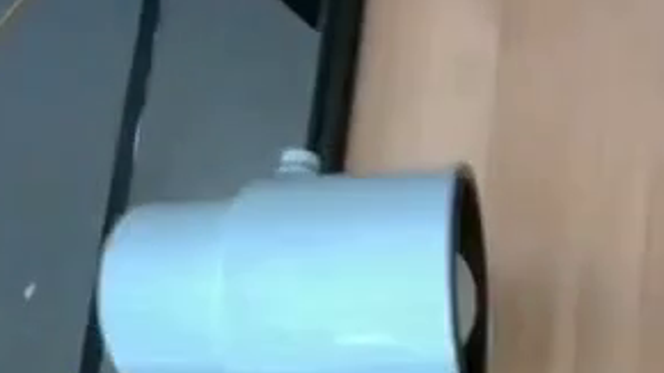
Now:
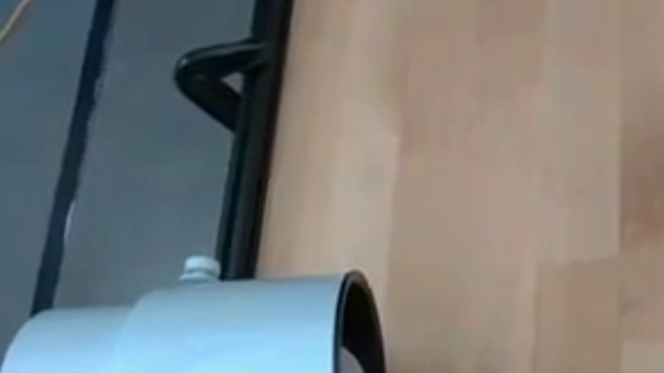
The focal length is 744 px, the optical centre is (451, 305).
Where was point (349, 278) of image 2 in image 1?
[460, 174]
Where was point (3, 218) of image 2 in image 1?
[74, 132]
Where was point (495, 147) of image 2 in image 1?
[605, 37]
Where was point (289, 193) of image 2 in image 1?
[379, 90]
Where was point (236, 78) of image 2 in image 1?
out of view
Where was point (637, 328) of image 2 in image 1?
out of view
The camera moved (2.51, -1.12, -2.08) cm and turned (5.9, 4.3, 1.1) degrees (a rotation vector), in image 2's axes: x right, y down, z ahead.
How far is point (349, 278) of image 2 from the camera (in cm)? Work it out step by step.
Same point in image 1: (460, 174)
Lens distortion: small
With the camera's turn undone = (460, 174) rotated by (-5.9, -4.3, -1.1) degrees = (403, 252)
Disparity in x = 403 − 349 = 54 px
Pixels from centre = 403 − 451 = -48 px
Depth = (focal length × move right − pixels from centre × move ahead) / disparity = (744 × 2.51 − (-48) × (-2.08)) / 54 = (1867.44 − 99.84) / 54 = 1767.6 / 54 = 32.7 cm
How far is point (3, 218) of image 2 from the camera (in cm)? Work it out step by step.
Same point in image 1: (74, 132)
Lens distortion: small
With the camera's turn undone = (74, 132) rotated by (-5.9, -4.3, -1.1) degrees = (6, 214)
Disparity in y = 214 − 218 = -4 px, too small to triangulate
Depth ≈ 188.6 cm
